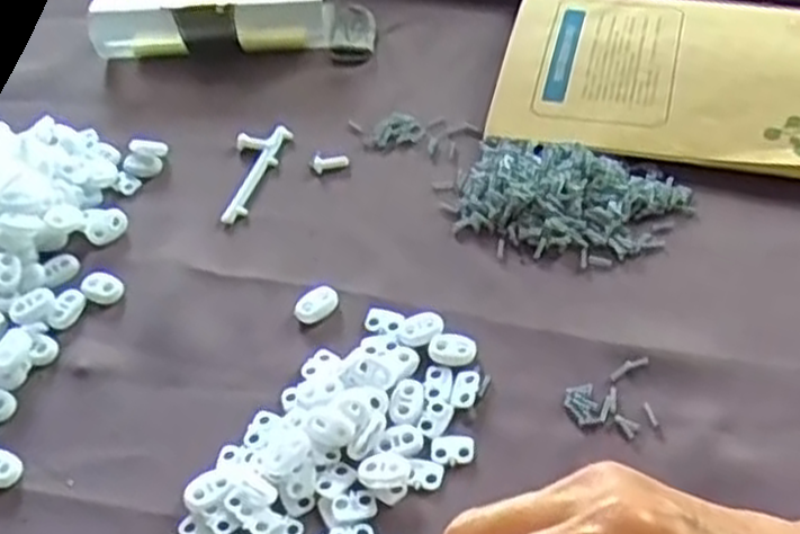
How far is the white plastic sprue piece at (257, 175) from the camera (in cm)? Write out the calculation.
Opposite edges: (278, 125), (222, 223)
True size ≈ 6.4 cm
Apparent size = √((278 - 222)² + (223 - 125)²) = 113 px
Focal length ≈ 900 px
Depth = focal length × true size / apparent size = 900 × 6.4 / 113 = 51.0 cm
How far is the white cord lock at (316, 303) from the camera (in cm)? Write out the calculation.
Opposite edges: (295, 318), (337, 292)
True size ≈ 2.4 cm
Apparent size = √((337 - 295)² + (318 - 292)²) = 49 px
Depth = focal length × true size / apparent size = 900 × 2.4 / 49 = 44.1 cm
